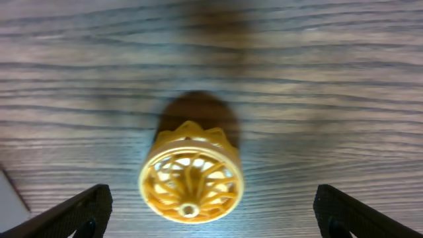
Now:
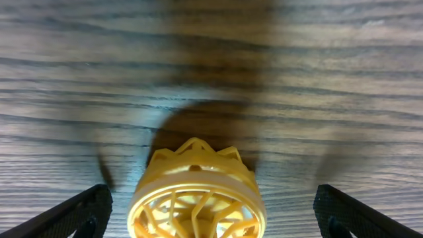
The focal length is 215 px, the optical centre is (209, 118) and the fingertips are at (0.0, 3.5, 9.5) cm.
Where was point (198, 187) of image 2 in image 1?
[189, 150]
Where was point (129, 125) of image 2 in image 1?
[139, 112]
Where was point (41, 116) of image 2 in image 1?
[75, 107]
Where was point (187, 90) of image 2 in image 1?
[181, 83]
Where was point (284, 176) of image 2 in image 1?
[262, 152]
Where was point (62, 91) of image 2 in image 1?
[91, 87]
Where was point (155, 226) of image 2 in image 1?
[159, 185]
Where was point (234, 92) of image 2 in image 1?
[216, 83]
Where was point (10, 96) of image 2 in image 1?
[55, 93]
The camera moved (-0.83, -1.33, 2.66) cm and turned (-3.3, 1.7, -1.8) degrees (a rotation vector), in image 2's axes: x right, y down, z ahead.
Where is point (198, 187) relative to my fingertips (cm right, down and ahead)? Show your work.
Match in image 1: (189, 150)
Lens distortion: small
Corrected for the turn = (189, 150) rotated by (3.3, -1.7, 1.8) degrees = (182, 137)
Disparity in y = 137 − 187 = -50 px
Pixels from centre = 137 − 118 = 19 px
Depth = (focal length × move down − pixels from centre × move ahead) ÷ disparity = (215 × (-1.33) − 19 × 2.66) ÷ (-50) = (-285.95 − 50.54) ÷ (-50) = -336.49 ÷ (-50) = 6.7 cm
Right of the camera = (x − centre x) × depth ÷ focal length = (198 − 209) × 6.7 ÷ 215 = -0.3 cm
Down from the camera = (y − centre y) × depth ÷ focal length = (187 − 118) × 6.7 ÷ 215 = 2.2 cm
From the fingertips = (right, down, depth) − fingertips = (-0.3, 2.2, 6.7) − (0.0, 3.5, 9.5) = (-0.3, -1.3, -2.8) cm
If I closed now, would that point be between the fingertips? no
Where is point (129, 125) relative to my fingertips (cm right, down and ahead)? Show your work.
Match in image 1: (139, 112)
Lens distortion: small
Corrected for the turn = (139, 112) rotated by (3.3, -1.7, 1.8) degrees = (132, 97)
Disparity in y = 97 − 125 = -28 px
Pixels from centre = 97 − 118 = -21 px
Depth = (focal length × move down − pixels from centre × move ahead) ÷ disparity = (215 × (-1.33) − (-21) × 2.66) ÷ (-28) = (-285.95 − (-55.86)) ÷ (-28) = -230.09 ÷ (-28) = 8.2 cm
Right of the camera = (x − centre x) × depth ÷ focal length = (129 − 209) × 8.2 ÷ 215 = -3.1 cm
Down from the camera = (y − centre y) × depth ÷ focal length = (125 − 118) × 8.2 ÷ 215 = 0.3 cm
From the fingertips = (right, down, depth) − fingertips = (-3.1, 0.3, 8.2) − (0.0, 3.5, 9.5) = (-3.1, -3.2, -1.3) cm
If I closed now, would that point be between the fingertips? no
